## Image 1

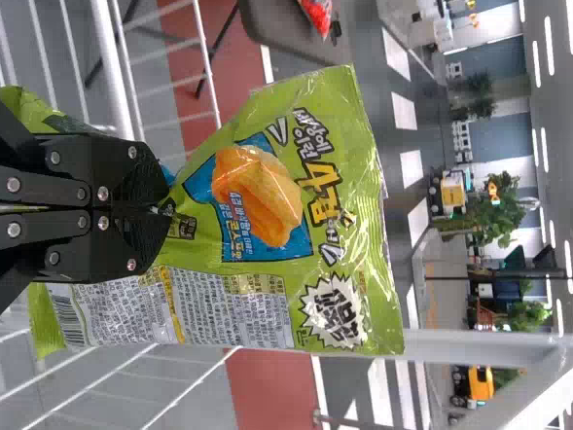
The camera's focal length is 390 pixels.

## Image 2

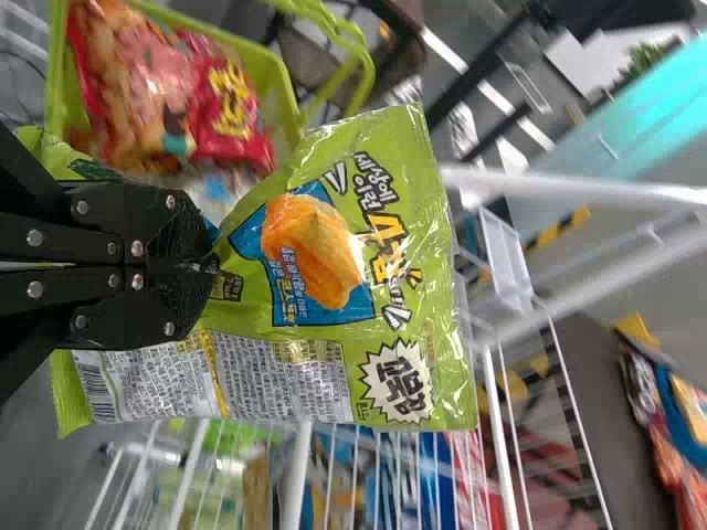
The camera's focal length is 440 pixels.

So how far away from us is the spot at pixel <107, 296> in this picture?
4.8 in
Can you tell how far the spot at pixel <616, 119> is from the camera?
78.9 in
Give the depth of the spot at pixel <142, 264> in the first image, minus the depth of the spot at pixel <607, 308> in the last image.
-57.7 in
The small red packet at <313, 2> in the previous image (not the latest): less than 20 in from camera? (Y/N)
N
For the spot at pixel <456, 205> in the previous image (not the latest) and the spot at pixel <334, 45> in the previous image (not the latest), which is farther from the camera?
The spot at pixel <456, 205> in the previous image (not the latest)
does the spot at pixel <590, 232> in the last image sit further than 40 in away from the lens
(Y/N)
Y
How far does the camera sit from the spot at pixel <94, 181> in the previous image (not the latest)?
5.1 in
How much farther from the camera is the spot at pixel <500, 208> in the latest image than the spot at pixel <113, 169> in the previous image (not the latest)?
91.9 in
